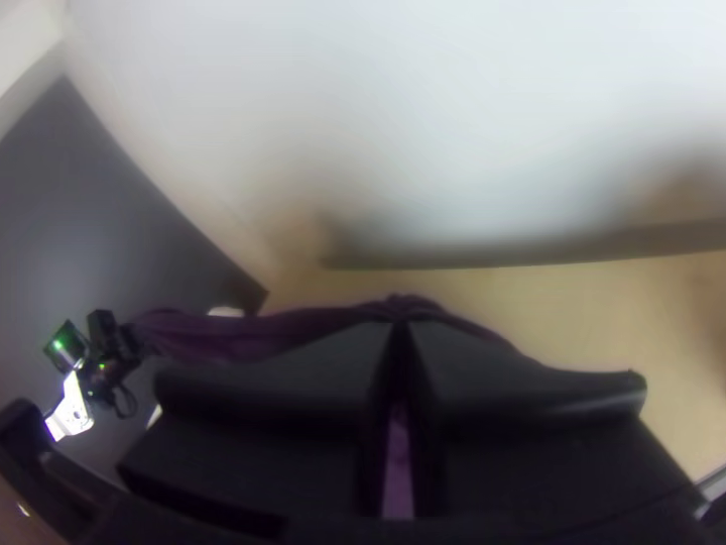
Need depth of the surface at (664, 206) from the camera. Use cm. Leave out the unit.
36.2
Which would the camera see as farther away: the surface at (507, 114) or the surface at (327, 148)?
surface at (327, 148)
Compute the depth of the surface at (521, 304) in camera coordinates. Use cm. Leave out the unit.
41.9
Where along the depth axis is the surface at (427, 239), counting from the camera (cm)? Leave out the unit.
70.8
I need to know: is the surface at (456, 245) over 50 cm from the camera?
yep
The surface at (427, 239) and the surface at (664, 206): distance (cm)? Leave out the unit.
46.6
